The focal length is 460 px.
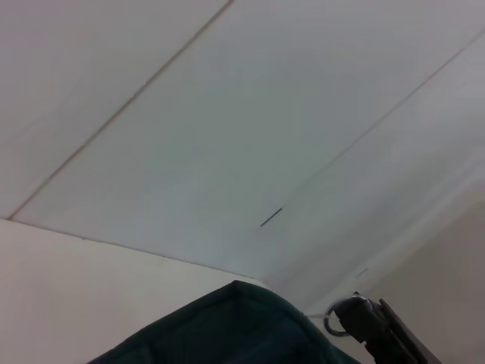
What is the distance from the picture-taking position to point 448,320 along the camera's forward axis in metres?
1.496

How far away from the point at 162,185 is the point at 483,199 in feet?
4.457

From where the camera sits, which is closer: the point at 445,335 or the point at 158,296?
the point at 158,296

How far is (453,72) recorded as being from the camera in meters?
0.665

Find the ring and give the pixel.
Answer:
(333, 322)

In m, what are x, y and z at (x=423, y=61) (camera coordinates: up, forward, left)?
(0.157, 0.596, -0.238)

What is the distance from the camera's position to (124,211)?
0.497 meters

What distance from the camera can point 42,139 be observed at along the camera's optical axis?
1.195 ft

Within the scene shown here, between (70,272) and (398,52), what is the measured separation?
435 mm

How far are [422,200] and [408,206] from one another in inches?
2.47

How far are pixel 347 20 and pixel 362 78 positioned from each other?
113mm

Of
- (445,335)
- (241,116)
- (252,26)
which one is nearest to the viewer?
(252,26)

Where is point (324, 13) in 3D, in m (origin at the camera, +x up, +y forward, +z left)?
(0.157, 0.427, -0.080)

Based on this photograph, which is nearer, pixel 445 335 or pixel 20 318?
pixel 20 318

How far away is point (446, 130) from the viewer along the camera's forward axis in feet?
2.728

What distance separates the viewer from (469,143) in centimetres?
96.8

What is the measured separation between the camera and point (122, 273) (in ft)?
1.671

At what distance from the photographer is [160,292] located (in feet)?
1.801
